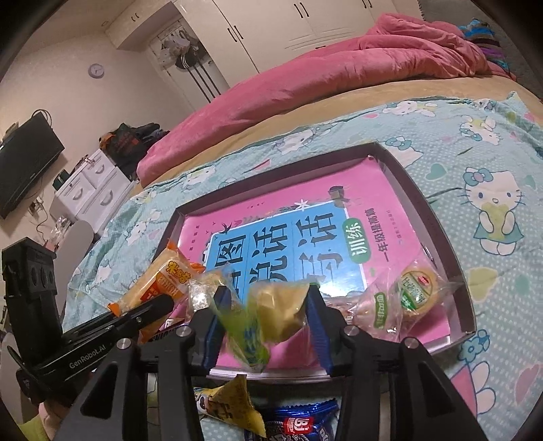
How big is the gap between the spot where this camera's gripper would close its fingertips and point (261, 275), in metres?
0.068

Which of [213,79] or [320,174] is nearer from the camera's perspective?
[320,174]

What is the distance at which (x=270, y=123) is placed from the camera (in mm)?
450

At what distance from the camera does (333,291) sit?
6.20 inches

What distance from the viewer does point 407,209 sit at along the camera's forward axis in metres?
0.165

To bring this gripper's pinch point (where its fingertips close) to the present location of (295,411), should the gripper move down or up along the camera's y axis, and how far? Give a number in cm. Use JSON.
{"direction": "down", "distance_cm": 8.0}

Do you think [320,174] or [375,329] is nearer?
[375,329]

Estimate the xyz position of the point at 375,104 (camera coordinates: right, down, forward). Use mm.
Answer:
(220, -274, 325)

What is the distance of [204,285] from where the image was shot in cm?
17.4

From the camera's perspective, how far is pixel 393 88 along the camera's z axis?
36.4 cm

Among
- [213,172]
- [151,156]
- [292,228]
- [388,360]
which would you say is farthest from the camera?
[151,156]

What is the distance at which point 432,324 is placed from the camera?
0.101 meters

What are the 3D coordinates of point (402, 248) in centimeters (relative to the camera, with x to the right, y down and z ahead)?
(11.3, 0.9, 15.1)

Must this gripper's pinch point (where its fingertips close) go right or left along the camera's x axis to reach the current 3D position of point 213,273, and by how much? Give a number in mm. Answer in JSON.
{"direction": "left", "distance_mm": 52}

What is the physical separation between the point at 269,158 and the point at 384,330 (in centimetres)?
32.1

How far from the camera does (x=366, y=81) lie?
16.56 inches

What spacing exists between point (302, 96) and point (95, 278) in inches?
27.53

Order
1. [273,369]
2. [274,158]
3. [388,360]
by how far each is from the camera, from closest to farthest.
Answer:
1. [388,360]
2. [273,369]
3. [274,158]

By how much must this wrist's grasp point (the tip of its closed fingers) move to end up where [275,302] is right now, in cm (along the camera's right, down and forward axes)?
(0.2, -0.1, -2.1)

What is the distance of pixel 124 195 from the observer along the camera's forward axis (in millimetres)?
1263

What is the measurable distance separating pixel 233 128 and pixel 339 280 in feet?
1.624

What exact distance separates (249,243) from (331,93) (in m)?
0.496

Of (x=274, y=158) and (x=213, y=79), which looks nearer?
(x=274, y=158)

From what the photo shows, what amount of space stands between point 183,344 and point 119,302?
143 mm

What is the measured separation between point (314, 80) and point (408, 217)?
19.33 inches

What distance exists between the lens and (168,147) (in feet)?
1.849

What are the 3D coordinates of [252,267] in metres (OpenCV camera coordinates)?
(-0.017, 0.030, 0.208)
